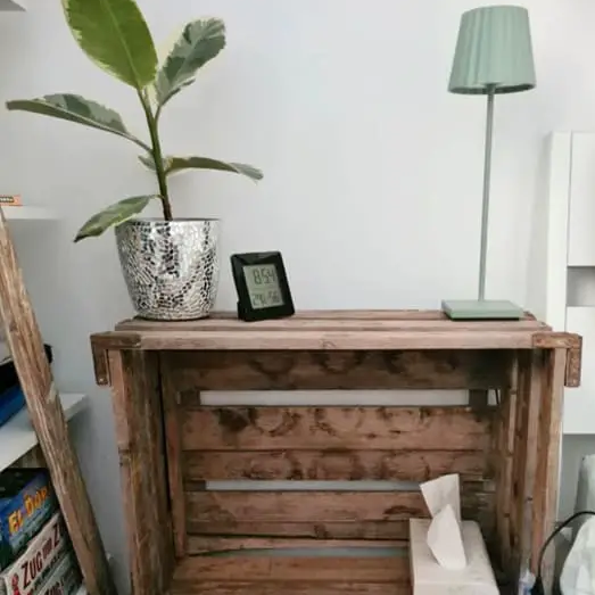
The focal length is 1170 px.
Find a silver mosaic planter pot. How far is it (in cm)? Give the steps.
Position in the image: (170, 266)
Edge pixels: (137, 220), (205, 317)
Size in the image = sqrt((205 - 137)^2 + (317 - 220)^2) = 118 px
Physical size ≈ 13.7 cm
Depth = focal length * physical size / size in the image = 1170 * 13.7 / 118 = 135.8 cm
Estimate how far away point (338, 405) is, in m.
1.57
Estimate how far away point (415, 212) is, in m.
1.53
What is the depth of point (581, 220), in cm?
148.0
